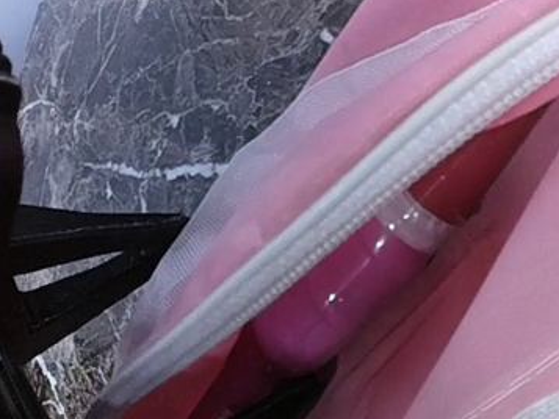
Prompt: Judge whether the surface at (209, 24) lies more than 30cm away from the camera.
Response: no

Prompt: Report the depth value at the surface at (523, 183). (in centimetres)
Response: 9.8cm

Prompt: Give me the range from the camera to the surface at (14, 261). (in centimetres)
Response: 13.3cm

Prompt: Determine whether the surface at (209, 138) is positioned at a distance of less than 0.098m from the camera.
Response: no

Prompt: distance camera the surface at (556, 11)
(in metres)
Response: 0.083m

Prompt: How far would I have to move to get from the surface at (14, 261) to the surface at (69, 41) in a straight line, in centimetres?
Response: 30.7cm

